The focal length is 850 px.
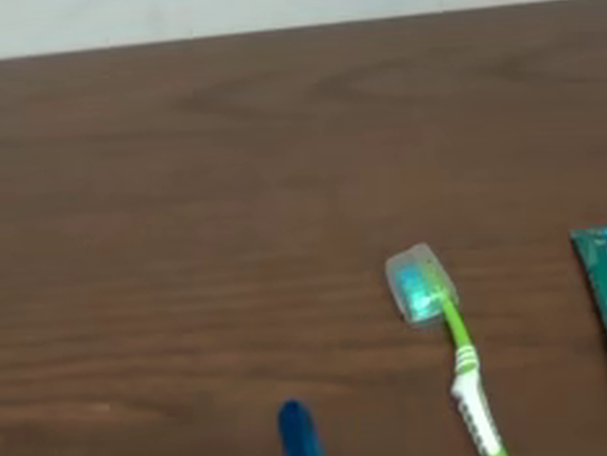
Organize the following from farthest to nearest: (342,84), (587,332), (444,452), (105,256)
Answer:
(342,84), (105,256), (587,332), (444,452)

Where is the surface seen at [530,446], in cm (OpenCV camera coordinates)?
(8.1, 7.7, 30.5)

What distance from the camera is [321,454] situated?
12.29 inches

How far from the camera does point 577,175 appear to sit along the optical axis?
1.425 ft

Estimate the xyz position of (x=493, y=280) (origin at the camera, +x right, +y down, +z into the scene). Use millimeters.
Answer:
(85, 23, 376)

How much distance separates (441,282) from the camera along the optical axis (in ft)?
1.194

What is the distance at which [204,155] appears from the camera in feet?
1.602

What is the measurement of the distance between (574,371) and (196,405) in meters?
0.147

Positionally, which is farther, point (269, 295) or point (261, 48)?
point (261, 48)

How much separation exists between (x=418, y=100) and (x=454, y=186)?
98mm

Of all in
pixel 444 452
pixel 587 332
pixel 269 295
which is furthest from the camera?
pixel 269 295

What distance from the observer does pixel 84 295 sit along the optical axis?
398 mm

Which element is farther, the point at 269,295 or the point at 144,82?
the point at 144,82

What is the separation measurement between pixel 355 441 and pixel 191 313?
0.102 meters

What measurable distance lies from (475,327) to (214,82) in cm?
28.0

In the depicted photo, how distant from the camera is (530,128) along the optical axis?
47.5 cm

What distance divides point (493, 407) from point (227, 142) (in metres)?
0.241

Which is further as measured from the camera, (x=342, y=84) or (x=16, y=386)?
(x=342, y=84)

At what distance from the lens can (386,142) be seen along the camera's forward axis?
0.479m

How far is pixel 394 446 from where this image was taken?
0.312 metres

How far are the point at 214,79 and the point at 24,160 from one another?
13.4 centimetres

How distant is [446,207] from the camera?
1.395 ft

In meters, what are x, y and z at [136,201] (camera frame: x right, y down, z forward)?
(-0.087, -0.015, 0.455)
